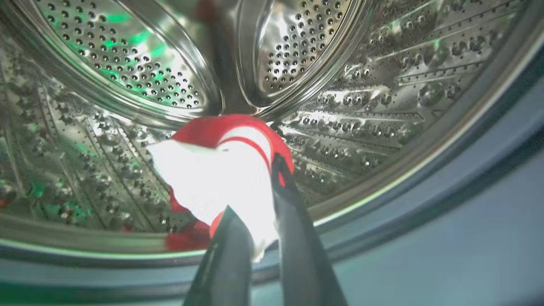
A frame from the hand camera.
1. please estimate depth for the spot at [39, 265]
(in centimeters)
I'd estimate 11.8 centimeters.
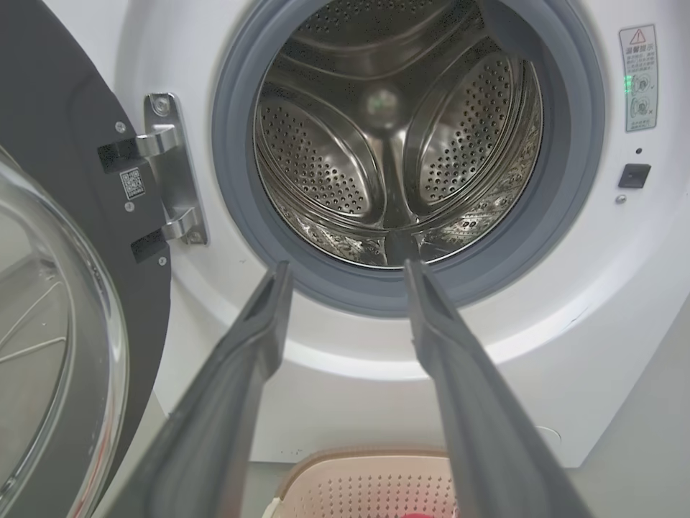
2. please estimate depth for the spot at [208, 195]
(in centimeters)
I'd estimate 34.4 centimeters.
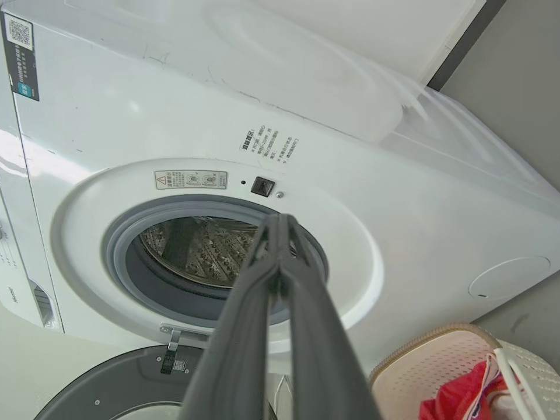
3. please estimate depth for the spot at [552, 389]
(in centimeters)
I'd estimate 34.7 centimeters.
